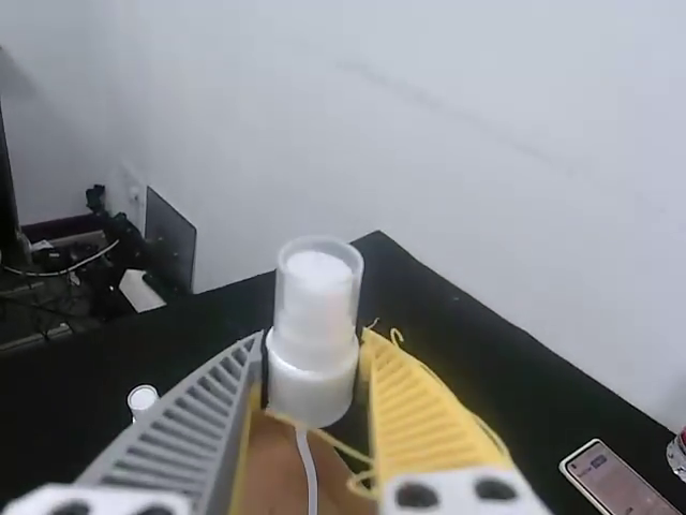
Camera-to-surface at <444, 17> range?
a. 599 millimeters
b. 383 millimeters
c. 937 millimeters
a.
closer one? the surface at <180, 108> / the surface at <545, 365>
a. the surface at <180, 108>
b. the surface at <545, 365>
b.
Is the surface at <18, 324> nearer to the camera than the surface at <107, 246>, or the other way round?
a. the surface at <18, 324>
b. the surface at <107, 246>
a.
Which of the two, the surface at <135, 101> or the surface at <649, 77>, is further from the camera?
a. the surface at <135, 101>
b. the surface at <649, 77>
a.
